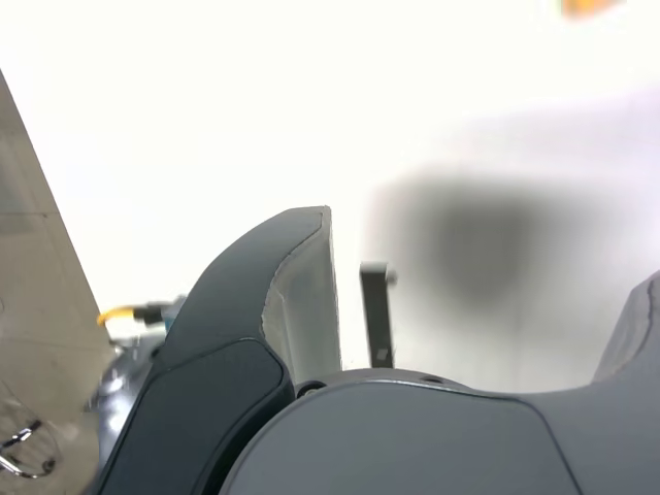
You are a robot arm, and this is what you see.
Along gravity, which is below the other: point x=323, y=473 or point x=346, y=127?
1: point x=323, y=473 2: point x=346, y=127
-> 2
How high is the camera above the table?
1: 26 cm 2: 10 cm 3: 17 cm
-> 1
